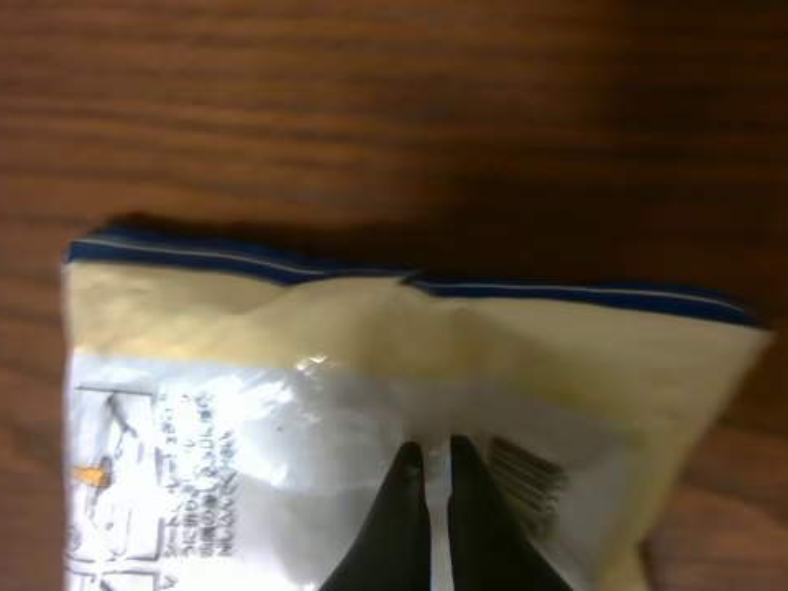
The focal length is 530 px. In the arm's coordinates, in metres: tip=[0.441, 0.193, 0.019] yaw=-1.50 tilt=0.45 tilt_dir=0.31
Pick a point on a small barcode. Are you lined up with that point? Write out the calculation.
Small barcode: pixel (529, 476)
Spot straight below the gripper: (436, 447)
Error right in the image ≈ 0.020 m
Error up in the image ≈ -0.003 m
Image right, in the arm's axes = (cos(yaw), sin(yaw)) = (cos(-1.50), sin(-1.50)) = (0.071, -0.997)
Image up, in the arm's axes = (-sin(yaw), cos(yaw)) = (0.997, 0.071)
Move = error right · image right + error up · image up = 0.020 · (0.071, -0.997) + (-0.003) · (0.997, 0.071) = (-0.002, -0.020) m
New position = tip + move = (0.441, 0.193) + (-0.002, -0.020) = (0.439, 0.173) m
Distance to move = √((-0.002)² + (-0.020)²) = 0.02010 m
Lined up (within 0.02 m)? 0.02010 ≥ 0.02, so no
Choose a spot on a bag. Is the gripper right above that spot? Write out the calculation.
Bag: pixel (270, 361)
Spot straight below the gripper: (436, 447)
Error right in the image ≈ -0.031 m
Error up in the image ≈ 0.021 m
Image right, in the arm's axes = (cos(yaw), sin(yaw)) = (cos(-1.50), sin(-1.50)) = (0.071, -0.997)
Image up, in the arm's axes = (-sin(yaw), cos(yaw)) = (0.997, 0.071)
Move = error right · image right + error up · image up = -0.031 · (0.071, -0.997) + 0.021 · (0.997, 0.071) = (0.019, 0.032) m
New position = tip + move = (0.441, 0.193) + (0.019, 0.032) = (0.460, 0.225) m
Distance to move = √(0.019² + 0.032²) = 0.037 m
Lined up (within 0.02 m)? 0.037 ≥ 0.02, so no
